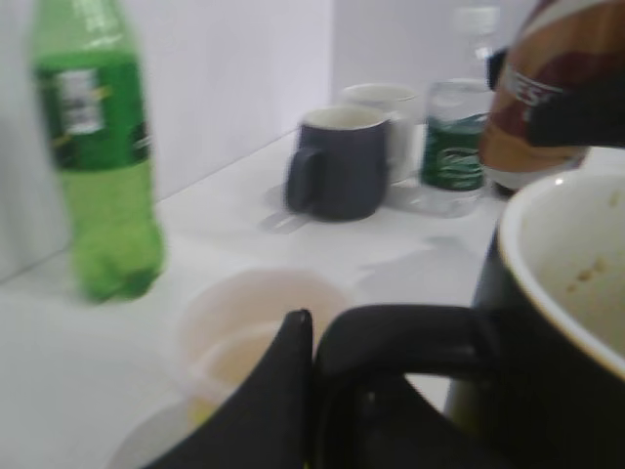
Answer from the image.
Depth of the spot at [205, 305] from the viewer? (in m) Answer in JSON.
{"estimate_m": 0.197}
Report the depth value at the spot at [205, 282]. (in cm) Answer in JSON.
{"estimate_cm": 34.5}
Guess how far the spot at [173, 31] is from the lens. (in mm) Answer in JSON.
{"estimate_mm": 451}
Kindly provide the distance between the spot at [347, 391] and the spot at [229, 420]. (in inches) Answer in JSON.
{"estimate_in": 0.9}
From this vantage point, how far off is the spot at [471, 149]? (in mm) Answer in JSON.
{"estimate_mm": 409}
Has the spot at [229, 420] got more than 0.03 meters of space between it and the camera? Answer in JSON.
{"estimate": true}
